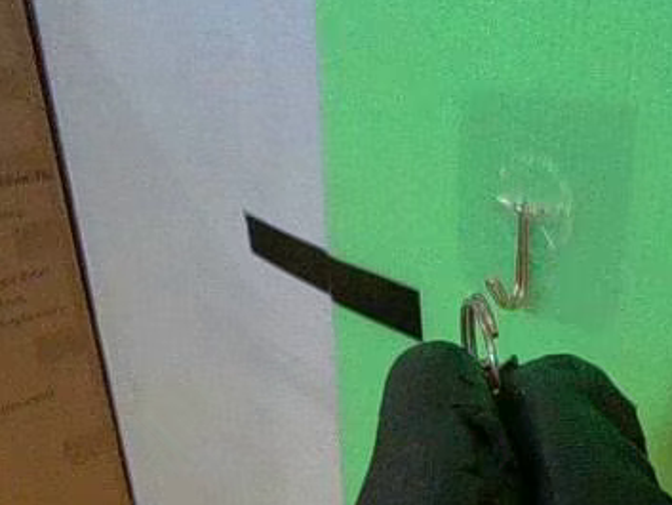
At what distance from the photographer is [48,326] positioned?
57.6cm

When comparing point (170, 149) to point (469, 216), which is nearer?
point (469, 216)

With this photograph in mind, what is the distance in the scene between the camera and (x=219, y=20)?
34.0 centimetres

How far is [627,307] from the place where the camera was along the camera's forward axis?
0.184 meters

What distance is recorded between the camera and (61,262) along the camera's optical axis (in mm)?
571

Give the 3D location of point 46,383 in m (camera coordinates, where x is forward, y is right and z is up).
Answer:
(0.585, -0.212, -0.098)

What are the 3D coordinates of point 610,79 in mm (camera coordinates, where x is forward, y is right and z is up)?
(176, 65, 41)

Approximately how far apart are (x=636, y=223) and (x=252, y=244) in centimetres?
21.7

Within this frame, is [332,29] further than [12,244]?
No

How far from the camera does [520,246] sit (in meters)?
0.209

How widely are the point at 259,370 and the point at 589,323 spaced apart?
0.736 ft

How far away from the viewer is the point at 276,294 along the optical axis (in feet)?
1.162

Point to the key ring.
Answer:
(478,324)

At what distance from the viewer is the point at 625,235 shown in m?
0.180

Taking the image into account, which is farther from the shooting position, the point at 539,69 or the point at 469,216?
the point at 469,216

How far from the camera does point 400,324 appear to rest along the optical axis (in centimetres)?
27.0

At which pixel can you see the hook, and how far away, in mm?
(518, 260), 210 mm

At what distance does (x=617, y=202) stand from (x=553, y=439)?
12.3 cm

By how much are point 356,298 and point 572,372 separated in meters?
0.206
